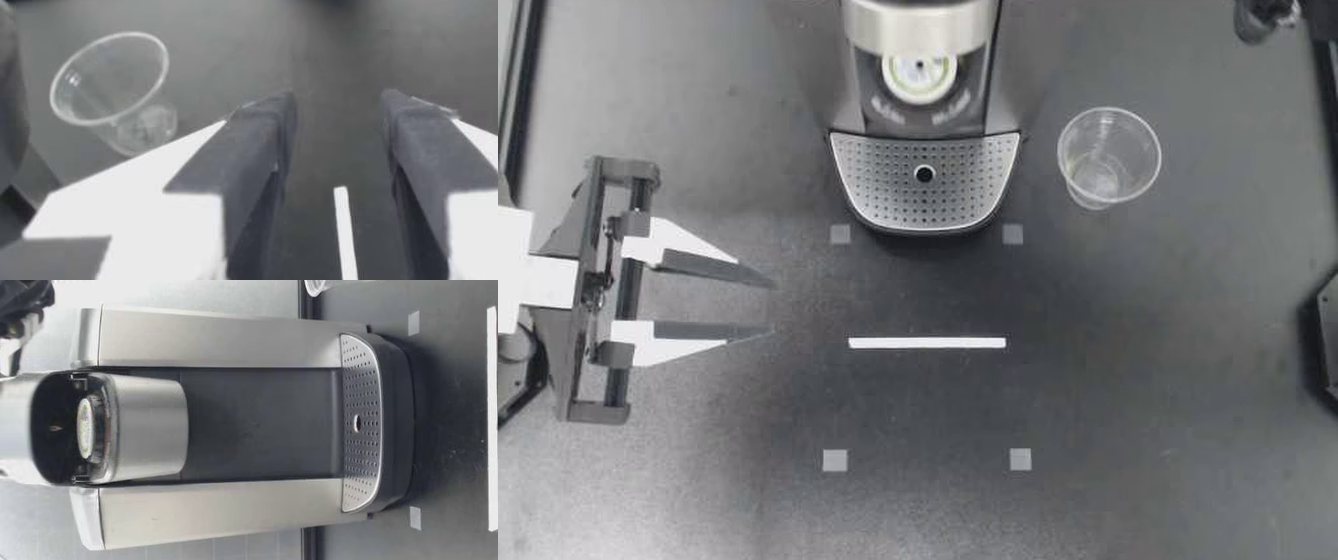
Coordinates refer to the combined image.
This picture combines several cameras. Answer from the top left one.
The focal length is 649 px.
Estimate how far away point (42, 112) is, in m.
0.568
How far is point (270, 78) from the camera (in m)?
0.548
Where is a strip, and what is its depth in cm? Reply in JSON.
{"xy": [346, 251], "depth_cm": 43.7}
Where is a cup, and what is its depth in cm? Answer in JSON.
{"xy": [110, 87], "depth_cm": 54.2}
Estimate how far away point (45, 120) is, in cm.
56.2
